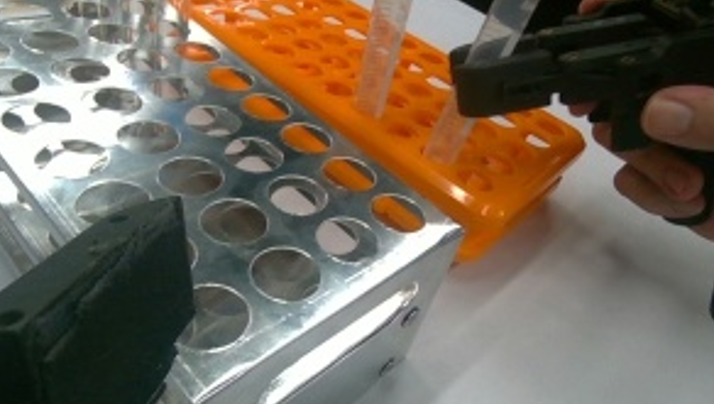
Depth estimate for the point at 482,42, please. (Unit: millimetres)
Approximately 216 millimetres.
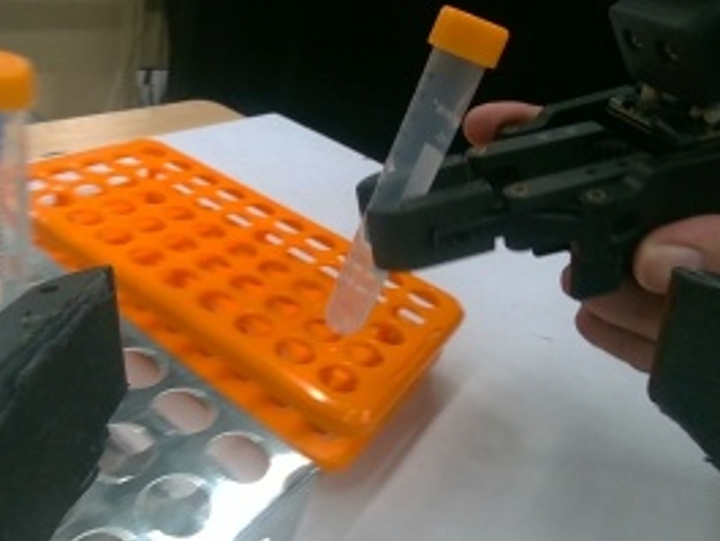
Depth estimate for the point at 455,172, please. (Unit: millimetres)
Approximately 222 millimetres.
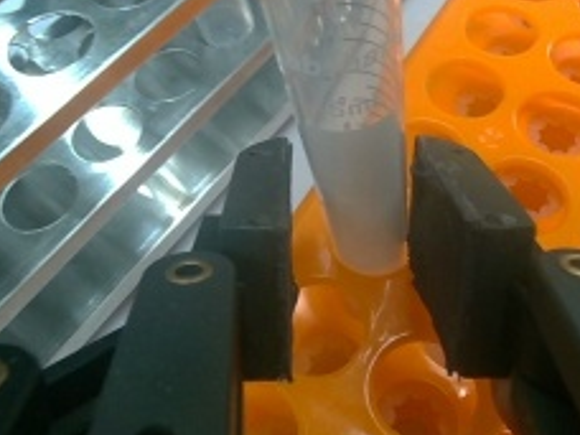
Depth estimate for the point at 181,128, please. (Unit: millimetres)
Approximately 141 millimetres.
